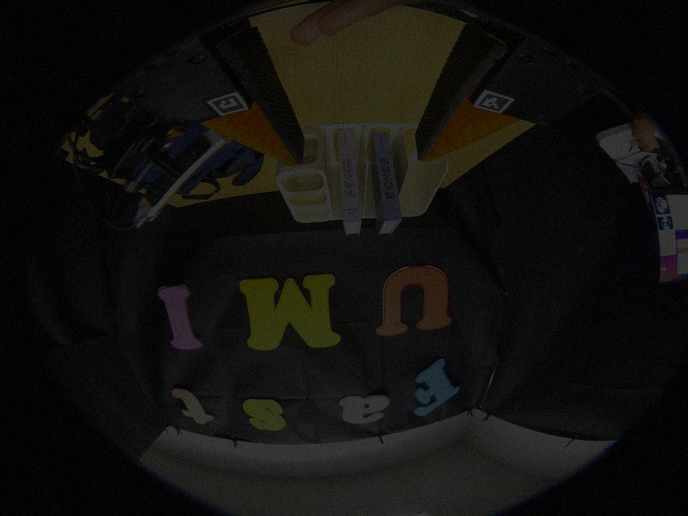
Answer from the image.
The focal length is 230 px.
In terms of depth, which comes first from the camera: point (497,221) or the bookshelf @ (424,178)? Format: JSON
{"estimate": "bookshelf @ (424,178)"}
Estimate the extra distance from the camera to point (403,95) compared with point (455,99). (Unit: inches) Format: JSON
{"estimate_in": 8.3}
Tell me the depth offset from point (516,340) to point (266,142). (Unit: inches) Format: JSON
{"estimate_in": -23.7}
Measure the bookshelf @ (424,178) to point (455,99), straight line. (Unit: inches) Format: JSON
{"estimate_in": 18.8}
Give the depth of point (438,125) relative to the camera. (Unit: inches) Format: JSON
{"estimate_in": 3.5}
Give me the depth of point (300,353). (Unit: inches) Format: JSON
{"estimate_in": 30.9}
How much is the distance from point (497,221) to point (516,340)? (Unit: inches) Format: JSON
{"estimate_in": 23.6}
